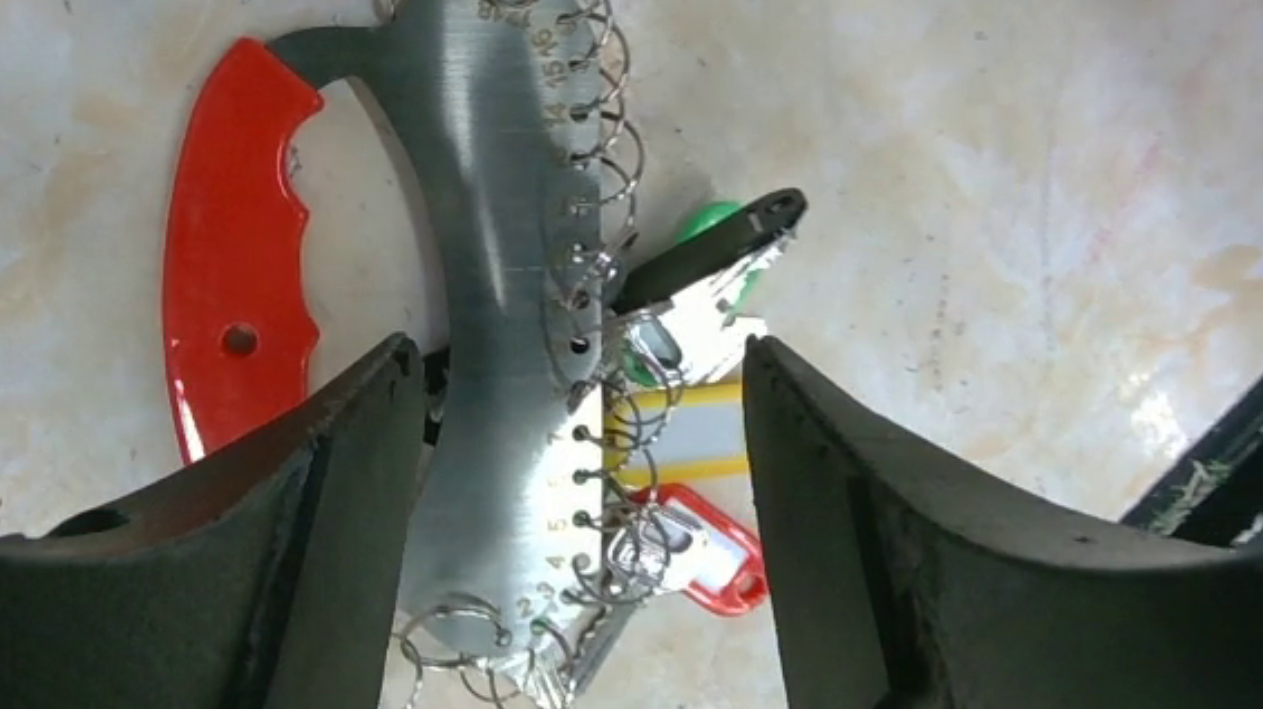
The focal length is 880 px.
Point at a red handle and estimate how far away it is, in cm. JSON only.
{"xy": [238, 329], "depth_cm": 17.2}
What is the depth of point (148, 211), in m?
0.170
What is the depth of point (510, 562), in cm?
19.6
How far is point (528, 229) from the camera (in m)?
0.185
